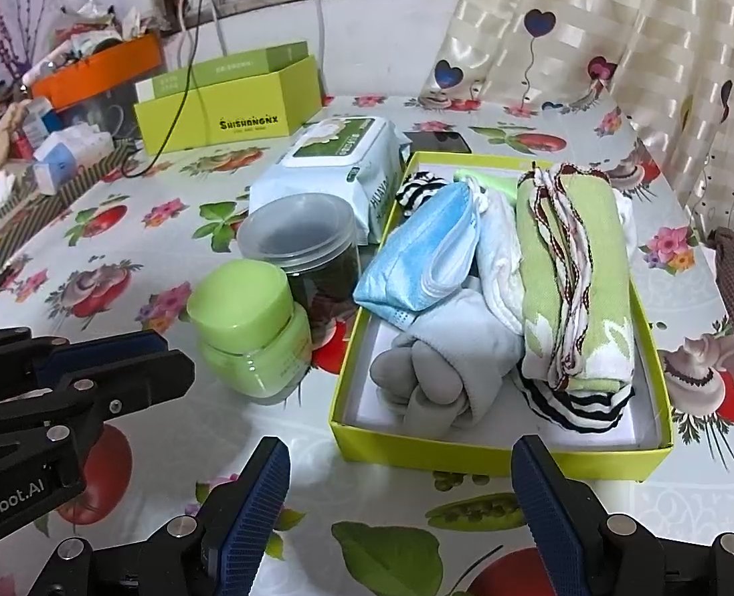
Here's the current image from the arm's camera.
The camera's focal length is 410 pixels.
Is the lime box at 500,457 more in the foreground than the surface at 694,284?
yes
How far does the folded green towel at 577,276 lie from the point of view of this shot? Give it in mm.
about 159 mm
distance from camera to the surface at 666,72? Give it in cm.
about 42.1 cm
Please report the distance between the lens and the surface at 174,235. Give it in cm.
about 36.6 cm
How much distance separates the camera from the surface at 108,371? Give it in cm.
about 11.8 cm
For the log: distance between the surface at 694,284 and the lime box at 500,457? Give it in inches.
about 8.3 in
